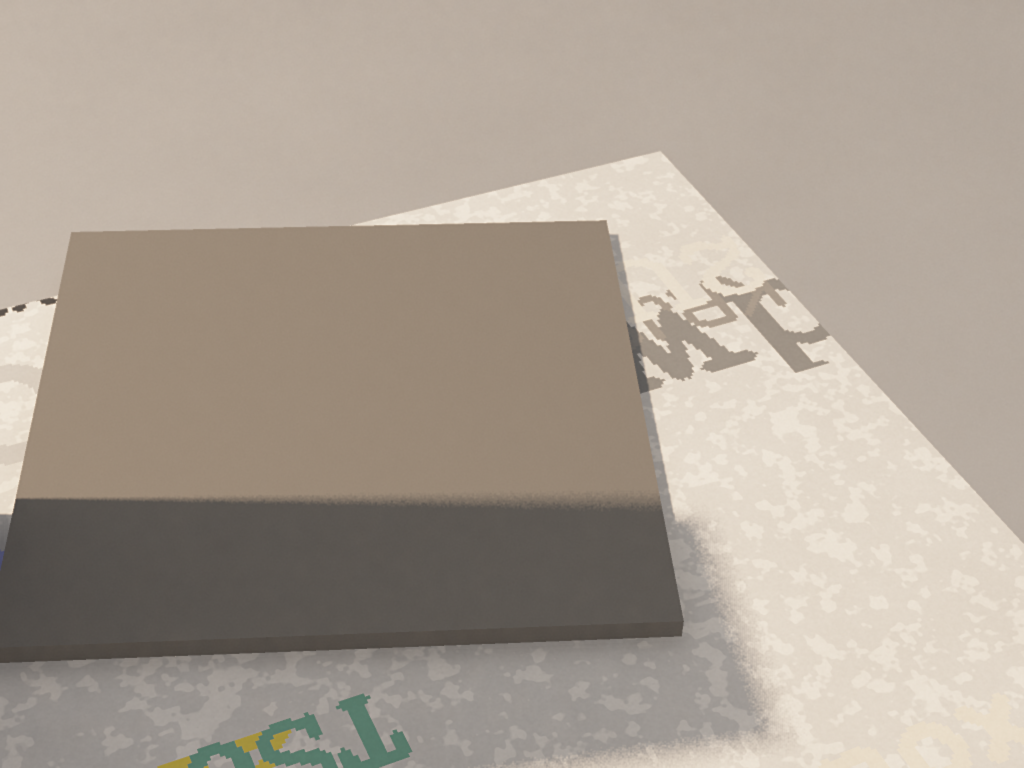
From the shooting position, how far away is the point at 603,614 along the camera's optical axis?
0.880 feet

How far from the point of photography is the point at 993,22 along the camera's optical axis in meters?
0.426

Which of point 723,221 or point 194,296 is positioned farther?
point 723,221

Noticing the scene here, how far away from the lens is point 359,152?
376 mm

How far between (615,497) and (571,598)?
0.024m

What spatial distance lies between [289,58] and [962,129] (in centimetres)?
15.7

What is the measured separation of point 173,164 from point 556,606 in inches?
6.04

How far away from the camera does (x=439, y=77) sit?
1.314 ft

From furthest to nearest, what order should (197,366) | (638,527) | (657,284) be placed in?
(657,284), (197,366), (638,527)

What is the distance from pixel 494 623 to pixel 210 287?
0.100 meters

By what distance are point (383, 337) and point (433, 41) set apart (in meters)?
0.120

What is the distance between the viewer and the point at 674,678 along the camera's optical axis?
0.865 feet

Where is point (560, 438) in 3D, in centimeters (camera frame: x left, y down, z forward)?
(-0.8, 1.0, 29.9)

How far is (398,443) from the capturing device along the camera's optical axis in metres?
0.297

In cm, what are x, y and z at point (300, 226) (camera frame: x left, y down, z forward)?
(4.4, -3.3, 35.4)

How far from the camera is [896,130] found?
388 mm

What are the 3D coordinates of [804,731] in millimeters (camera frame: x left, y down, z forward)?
(-44, 52, 257)

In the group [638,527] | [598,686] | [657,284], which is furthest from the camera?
[657,284]

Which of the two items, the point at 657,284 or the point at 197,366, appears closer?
the point at 197,366

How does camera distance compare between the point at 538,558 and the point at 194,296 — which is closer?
the point at 538,558

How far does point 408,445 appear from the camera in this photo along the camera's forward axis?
296 mm

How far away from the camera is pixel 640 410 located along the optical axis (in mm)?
305

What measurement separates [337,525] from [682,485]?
0.060 m
